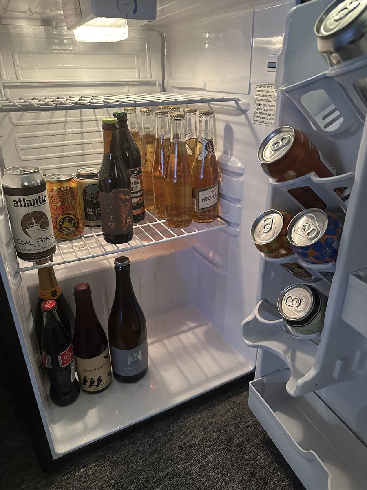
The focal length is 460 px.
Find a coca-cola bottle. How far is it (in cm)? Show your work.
Position in the image: (58, 357)
Edge pixels: (48, 299), (67, 404)
Size in pixels = sqrt((67 - 48)^2 + (404 - 299)^2) = 107 px
Physical size ≈ 21.3 cm
Depth = focal length * physical size / size in pixels = 460 * 21.3 / 107 = 91.6 cm
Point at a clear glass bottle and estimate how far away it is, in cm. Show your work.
Position in the image: (178, 178)
Edge pixels: (177, 112), (179, 227)
Size in pixels = sqrt((179 - 177)^2 + (227 - 112)^2) = 115 px
Physical size ≈ 24.8 cm
Depth = focal length * physical size / size in pixels = 460 * 24.8 / 115 = 99.2 cm
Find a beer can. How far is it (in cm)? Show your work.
Position in the image: (294, 162)
Edge pixels: (270, 132), (326, 208)
Size in pixels = sqrt((326 - 270)^2 + (208 - 132)^2) = 94 px
Physical size ≈ 13.7 cm
Depth = focal length * physical size / size in pixels = 460 * 13.7 / 94 = 67.0 cm
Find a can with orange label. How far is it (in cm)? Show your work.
Position in the image: (64, 206)
Edge pixels: (58, 173), (69, 239)
Size in pixels = sqrt((69 - 58)^2 + (239 - 173)^2) = 67 px
Physical size ≈ 12.8 cm
Depth = focal length * physical size / size in pixels = 460 * 12.8 / 67 = 87.9 cm
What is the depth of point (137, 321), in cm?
102.4
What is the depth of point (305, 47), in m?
0.681
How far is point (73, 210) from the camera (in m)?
0.890
